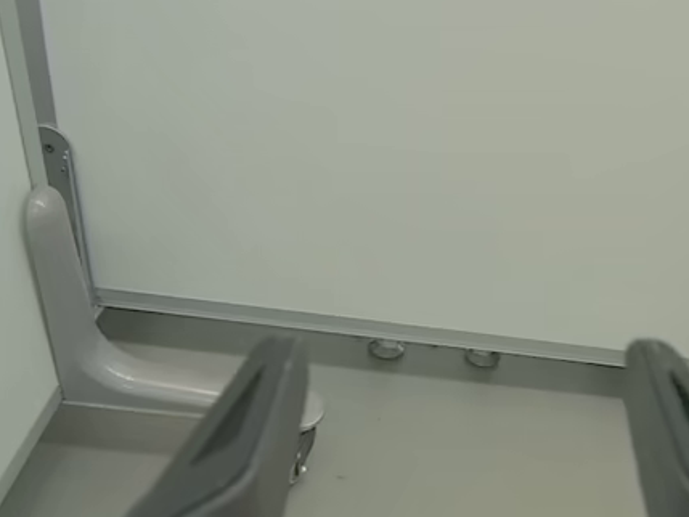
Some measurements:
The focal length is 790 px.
Pixel (474,482) sits 0.699m from the camera.
The camera is separated from pixel (58,500) by 0.667m.
For pixel (57,349) versus pixel (227,508), the deeper object is pixel (57,349).
In the real scene, pixel (58,500) and pixel (57,349) are separated by 0.138m, point to point.
